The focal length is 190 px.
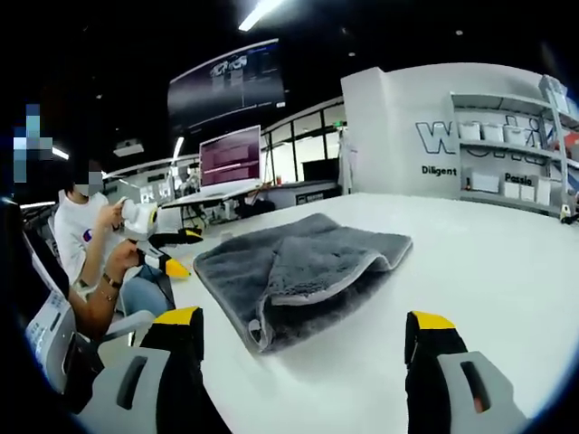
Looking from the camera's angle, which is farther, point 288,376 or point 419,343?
point 288,376

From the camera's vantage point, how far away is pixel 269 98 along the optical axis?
59.7cm

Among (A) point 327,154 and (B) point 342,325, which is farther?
(A) point 327,154

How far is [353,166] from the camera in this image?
104.91 inches

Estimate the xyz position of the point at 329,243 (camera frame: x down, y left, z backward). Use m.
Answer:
(0.022, -0.039, -0.237)

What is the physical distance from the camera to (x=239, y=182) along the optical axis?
72.5 centimetres

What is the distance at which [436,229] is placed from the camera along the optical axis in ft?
1.354

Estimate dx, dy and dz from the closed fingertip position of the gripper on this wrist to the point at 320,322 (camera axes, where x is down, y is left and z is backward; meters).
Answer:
(0.045, -0.012, -0.055)

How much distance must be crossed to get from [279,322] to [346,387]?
0.321ft

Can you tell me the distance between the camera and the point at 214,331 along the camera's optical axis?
0.583 feet

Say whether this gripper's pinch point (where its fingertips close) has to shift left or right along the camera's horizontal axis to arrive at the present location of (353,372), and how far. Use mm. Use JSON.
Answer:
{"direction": "right", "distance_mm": 34}

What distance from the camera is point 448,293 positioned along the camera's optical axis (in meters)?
0.182

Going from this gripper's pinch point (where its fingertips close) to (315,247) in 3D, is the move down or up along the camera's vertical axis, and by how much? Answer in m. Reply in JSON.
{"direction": "up", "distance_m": 0.030}

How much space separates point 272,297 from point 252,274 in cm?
13.5

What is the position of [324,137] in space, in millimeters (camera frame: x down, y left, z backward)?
(-1911, -566, -3828)

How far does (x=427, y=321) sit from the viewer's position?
0.254 ft

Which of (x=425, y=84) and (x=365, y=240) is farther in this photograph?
(x=425, y=84)

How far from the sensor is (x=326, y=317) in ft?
0.615

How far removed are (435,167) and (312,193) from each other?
5.789 feet

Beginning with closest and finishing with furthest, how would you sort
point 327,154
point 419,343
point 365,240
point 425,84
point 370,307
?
point 419,343
point 370,307
point 365,240
point 425,84
point 327,154

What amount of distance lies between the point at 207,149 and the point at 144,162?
591.8 centimetres

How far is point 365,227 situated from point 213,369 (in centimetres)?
46.6

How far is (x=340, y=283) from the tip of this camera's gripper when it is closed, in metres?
0.034

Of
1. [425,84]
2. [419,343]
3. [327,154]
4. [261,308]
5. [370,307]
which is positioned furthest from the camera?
[327,154]

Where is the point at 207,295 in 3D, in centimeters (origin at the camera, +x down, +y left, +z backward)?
(10.2, 13.4, -25.1)

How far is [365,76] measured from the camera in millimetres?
2105

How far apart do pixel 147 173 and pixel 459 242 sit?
692.6cm
